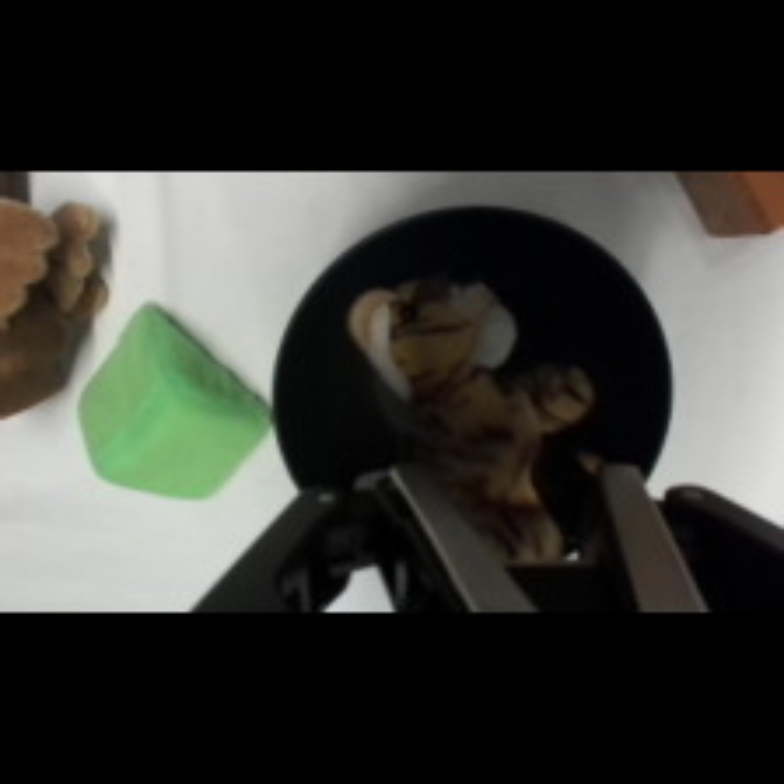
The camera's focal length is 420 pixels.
Find the true width of the green block at 166,404.
A) 18.1 cm B) 9.7 cm

B

distance from camera to the green block at 166,404?
A) 45.5 cm B) 21.4 cm C) 96.7 cm

B

how far away is the darker brown animal toy at 50,299 from the camera in this shot
A) 41.9 cm B) 78.3 cm C) 22.4 cm

C

